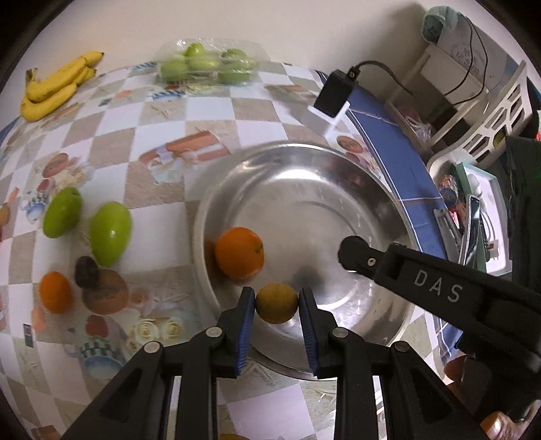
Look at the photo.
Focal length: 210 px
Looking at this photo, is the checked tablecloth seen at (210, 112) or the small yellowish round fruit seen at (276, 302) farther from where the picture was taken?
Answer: checked tablecloth
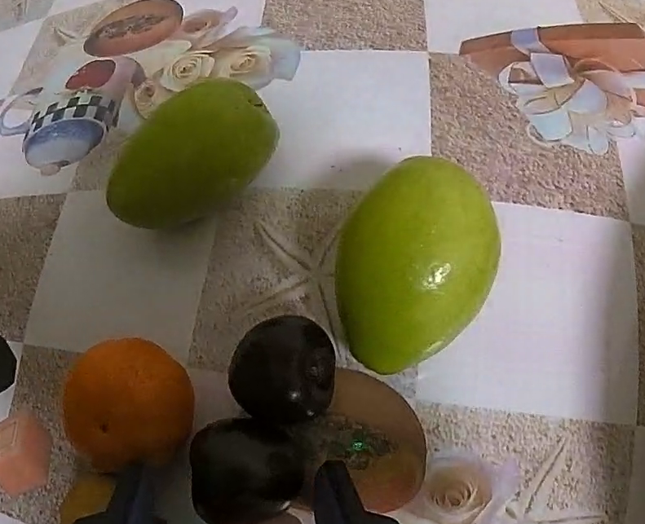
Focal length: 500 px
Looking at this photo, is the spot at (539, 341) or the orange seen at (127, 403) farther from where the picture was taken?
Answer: spot at (539, 341)
